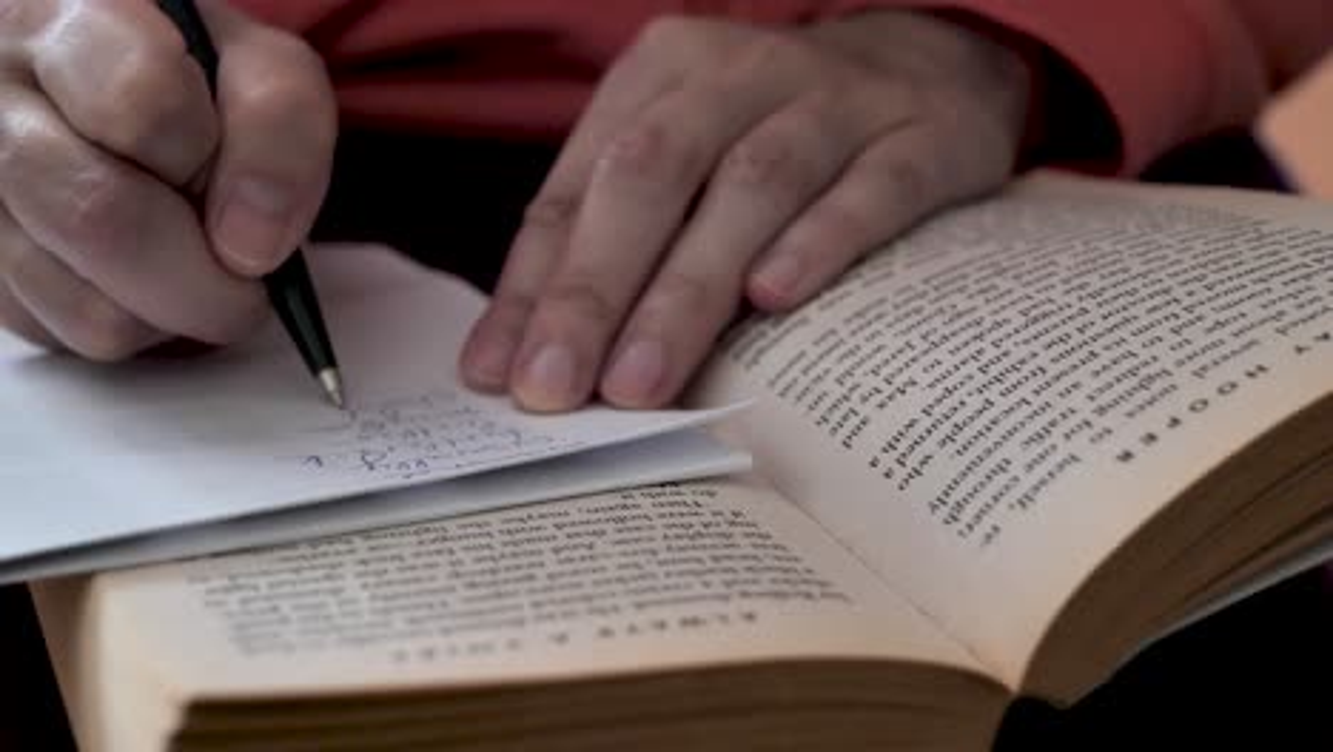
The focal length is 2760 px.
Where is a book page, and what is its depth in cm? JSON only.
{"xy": [514, 599], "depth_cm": 31.9}
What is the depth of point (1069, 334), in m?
0.368
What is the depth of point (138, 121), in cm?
36.1
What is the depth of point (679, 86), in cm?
43.2
